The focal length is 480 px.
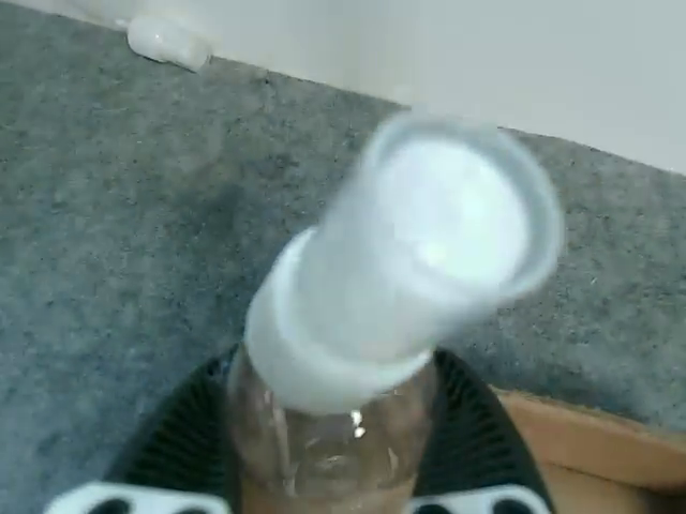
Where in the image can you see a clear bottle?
[323, 455]

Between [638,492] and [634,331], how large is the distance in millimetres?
60

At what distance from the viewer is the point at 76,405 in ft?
0.587

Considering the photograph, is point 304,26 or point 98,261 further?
point 304,26

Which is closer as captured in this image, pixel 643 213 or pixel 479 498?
pixel 479 498

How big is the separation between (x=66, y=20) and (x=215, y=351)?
248 mm

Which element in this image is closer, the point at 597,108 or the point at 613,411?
the point at 613,411

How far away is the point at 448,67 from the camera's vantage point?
0.232 metres

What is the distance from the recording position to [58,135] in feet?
0.817

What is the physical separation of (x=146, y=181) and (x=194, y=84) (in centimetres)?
6.9

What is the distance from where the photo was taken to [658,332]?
0.617 feet

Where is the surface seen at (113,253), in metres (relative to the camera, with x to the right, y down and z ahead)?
(-0.106, -0.002, 0.212)

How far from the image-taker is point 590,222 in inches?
8.47

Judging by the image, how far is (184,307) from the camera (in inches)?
7.80

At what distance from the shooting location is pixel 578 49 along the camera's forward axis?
0.204 meters

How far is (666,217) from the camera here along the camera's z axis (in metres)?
0.216

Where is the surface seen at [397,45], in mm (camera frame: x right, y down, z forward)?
(20, -102, 233)

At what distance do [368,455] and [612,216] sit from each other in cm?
17.0
